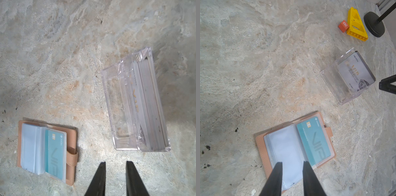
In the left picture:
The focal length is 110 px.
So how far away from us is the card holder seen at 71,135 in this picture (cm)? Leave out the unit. 23.0
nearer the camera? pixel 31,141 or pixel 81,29 pixel 81,29
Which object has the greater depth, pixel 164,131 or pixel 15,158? pixel 15,158
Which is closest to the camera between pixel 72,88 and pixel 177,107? pixel 177,107
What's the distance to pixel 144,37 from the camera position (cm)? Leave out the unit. 17.6
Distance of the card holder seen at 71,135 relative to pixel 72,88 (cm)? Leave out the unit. 9.0
